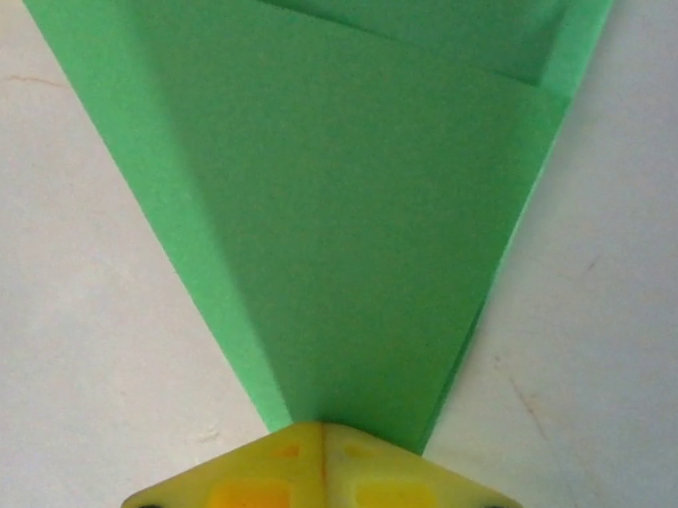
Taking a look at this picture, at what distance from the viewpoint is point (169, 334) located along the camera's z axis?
0.346 feet

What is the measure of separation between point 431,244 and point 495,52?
25 millimetres

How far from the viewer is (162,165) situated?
91 millimetres

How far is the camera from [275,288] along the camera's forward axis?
0.286ft

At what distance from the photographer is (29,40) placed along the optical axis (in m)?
0.10

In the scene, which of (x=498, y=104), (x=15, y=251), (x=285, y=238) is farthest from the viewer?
(x=15, y=251)

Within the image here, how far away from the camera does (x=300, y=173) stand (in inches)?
3.07

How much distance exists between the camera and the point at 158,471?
0.12 meters

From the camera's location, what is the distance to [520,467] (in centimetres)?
7.8

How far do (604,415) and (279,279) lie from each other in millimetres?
51

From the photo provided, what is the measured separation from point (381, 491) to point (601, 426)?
3.1 cm

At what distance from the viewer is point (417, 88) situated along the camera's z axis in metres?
0.07

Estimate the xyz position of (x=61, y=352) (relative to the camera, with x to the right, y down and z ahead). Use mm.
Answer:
(-69, 25, 126)

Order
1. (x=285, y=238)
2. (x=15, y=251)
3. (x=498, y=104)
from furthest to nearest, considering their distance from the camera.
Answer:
1. (x=15, y=251)
2. (x=285, y=238)
3. (x=498, y=104)

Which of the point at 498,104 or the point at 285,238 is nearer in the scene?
the point at 498,104

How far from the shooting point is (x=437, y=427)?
8.2 cm

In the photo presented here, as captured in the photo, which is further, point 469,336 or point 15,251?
point 15,251

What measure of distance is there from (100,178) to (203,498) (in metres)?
0.07

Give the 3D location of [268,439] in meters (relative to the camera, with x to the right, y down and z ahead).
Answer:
(-0.011, 0.029, 0.081)

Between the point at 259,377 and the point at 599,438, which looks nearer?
the point at 599,438

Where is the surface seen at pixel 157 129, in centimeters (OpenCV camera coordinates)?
(-3.1, -2.1, 8.9)

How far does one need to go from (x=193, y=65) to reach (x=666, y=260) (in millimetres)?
71
